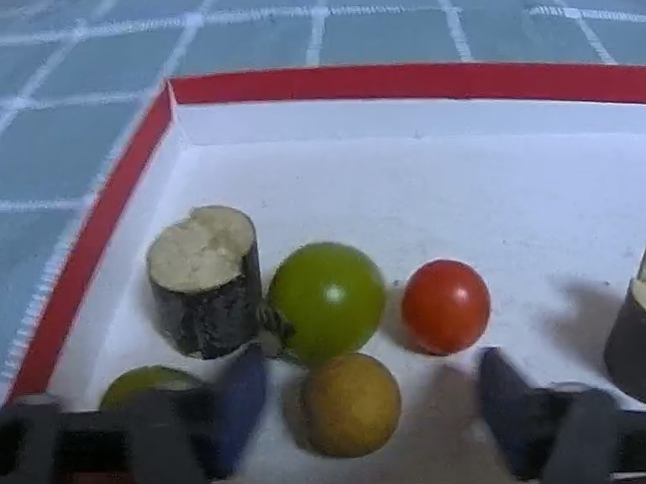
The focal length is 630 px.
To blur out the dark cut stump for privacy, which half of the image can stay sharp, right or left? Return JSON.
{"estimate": "right"}
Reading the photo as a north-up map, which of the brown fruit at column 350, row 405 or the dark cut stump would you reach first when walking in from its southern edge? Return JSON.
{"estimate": "the brown fruit"}
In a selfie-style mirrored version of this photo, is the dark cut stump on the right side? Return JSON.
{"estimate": "yes"}
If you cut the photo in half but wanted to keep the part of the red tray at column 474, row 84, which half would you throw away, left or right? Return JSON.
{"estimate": "left"}
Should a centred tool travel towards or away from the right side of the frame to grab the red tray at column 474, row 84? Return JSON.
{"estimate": "towards"}
